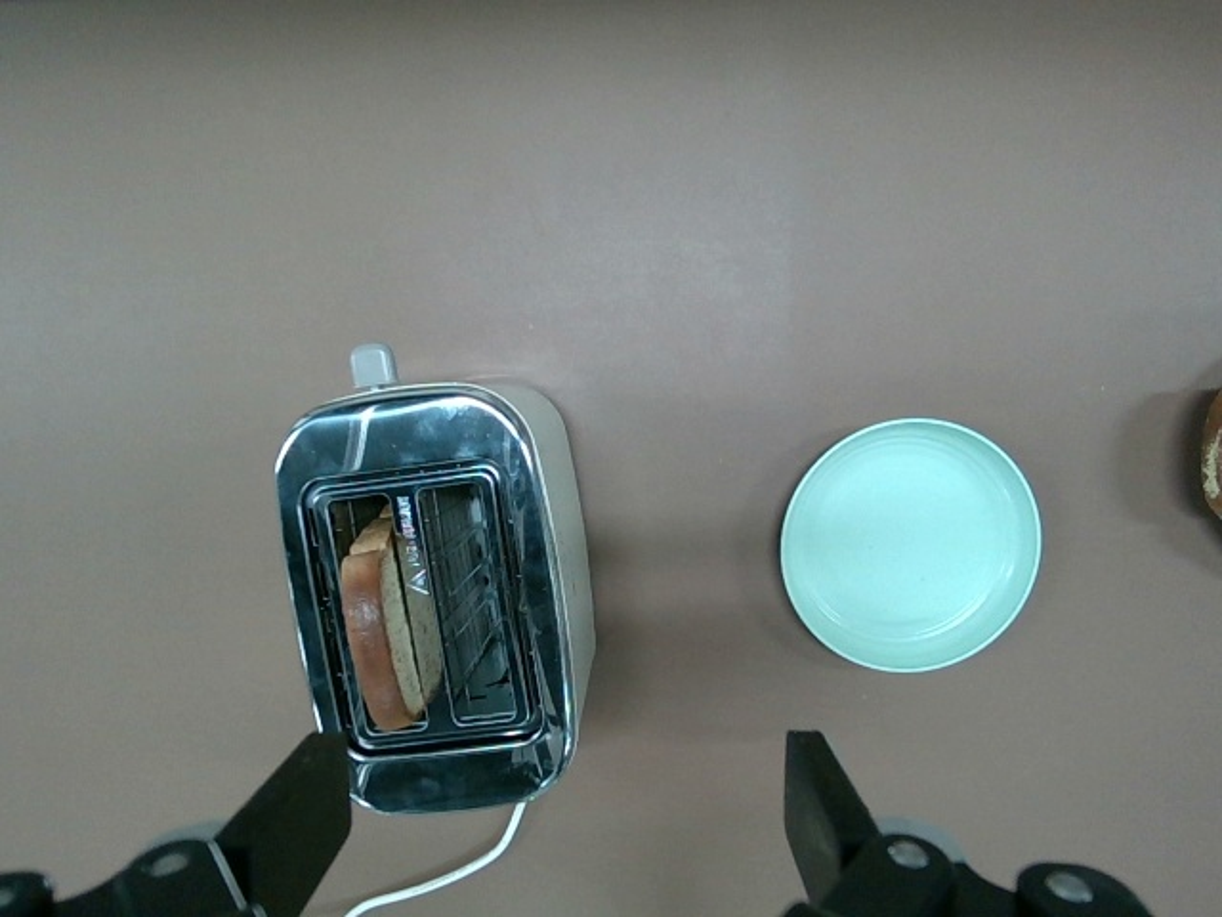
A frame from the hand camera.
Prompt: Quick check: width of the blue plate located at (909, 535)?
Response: Around 19.8cm, I'd say.

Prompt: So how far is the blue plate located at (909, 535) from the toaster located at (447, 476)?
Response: Roughly 37.0cm in a straight line.

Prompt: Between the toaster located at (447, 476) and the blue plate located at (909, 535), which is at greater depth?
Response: That would be the blue plate.

